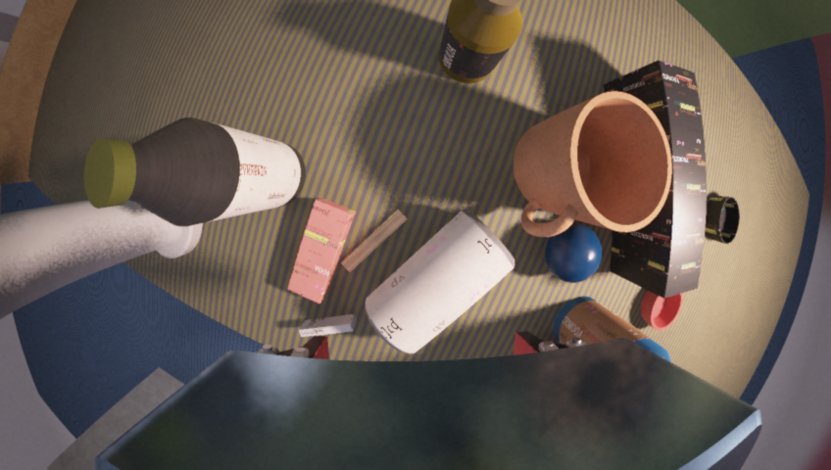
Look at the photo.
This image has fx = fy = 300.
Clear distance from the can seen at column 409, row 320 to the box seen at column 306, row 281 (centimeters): 3.9 cm
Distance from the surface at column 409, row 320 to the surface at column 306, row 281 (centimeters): 10.5 cm
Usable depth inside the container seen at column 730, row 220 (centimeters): 2.7 cm
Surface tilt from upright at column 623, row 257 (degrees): 0 deg
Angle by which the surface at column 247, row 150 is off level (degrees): 90 deg
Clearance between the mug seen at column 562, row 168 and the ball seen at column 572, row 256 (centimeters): 0.7 cm
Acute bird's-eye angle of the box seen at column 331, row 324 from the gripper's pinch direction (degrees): 11 deg
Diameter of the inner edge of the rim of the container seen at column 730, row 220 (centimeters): 6.4 cm
